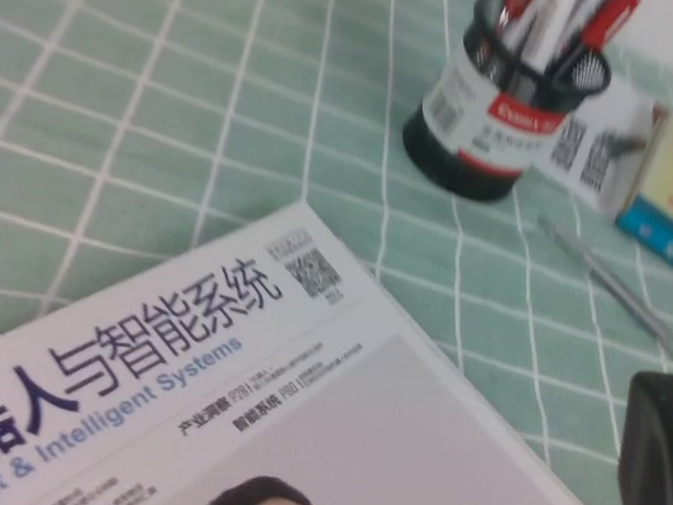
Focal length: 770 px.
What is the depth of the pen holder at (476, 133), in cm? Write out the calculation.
Actual size ≈ 7.4 cm
Edges: (445, 70), (549, 138)
Size in the image = sqrt((549 - 445)^2 + (138 - 70)^2) = 124 px
Distance from the camera = focal length * actual size / size in the image = 770 * 7.4 / 124 = 46.0 cm
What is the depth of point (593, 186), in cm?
56.7
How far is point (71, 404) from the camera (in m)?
0.279
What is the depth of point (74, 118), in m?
0.387
